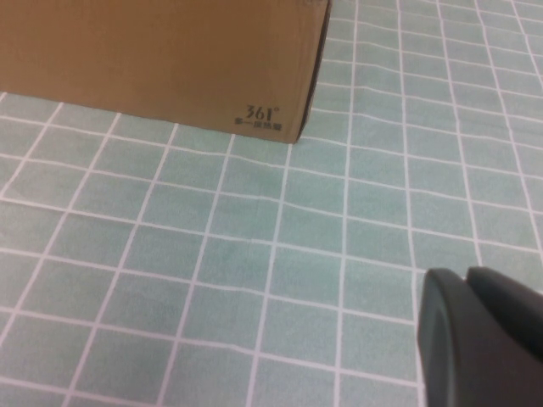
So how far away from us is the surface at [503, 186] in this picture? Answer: roughly 42.9 cm
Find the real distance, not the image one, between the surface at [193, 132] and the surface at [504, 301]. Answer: roughly 35.9 cm
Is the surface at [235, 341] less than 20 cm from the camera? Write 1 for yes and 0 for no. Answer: 0
